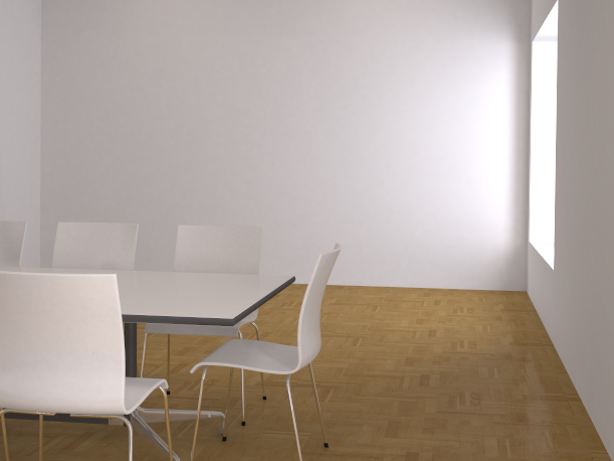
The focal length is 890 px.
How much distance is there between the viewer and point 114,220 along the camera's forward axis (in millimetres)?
9615

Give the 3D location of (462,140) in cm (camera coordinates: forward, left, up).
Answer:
(892, -157, 91)

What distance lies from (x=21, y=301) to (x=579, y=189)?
10.8 ft

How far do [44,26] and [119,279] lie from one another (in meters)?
6.20

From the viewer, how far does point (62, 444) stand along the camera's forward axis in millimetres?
4096

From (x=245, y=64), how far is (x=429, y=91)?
6.34ft

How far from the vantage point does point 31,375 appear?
2973 mm

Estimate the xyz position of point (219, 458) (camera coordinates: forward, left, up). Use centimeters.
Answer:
(392, 38, -98)

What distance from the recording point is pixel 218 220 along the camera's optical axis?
30.9ft

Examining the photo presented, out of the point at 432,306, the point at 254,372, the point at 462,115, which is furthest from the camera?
the point at 462,115

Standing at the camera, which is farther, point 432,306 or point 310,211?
point 310,211

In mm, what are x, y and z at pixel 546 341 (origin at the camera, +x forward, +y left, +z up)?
(6460, -1725, -798)

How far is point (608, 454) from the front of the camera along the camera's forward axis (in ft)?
13.1

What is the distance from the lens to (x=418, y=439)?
13.8ft

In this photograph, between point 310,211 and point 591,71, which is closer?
point 591,71

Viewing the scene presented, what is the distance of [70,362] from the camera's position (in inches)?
116

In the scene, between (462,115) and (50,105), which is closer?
(462,115)

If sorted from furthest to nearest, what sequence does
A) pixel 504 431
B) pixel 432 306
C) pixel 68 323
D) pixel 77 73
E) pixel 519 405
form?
pixel 77 73 → pixel 432 306 → pixel 519 405 → pixel 504 431 → pixel 68 323

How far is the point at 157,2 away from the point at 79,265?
510 cm

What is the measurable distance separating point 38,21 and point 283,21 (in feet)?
8.80

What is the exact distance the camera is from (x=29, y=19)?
9333 mm

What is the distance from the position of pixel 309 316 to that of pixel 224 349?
0.46 meters

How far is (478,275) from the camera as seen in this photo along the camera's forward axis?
9.00 meters
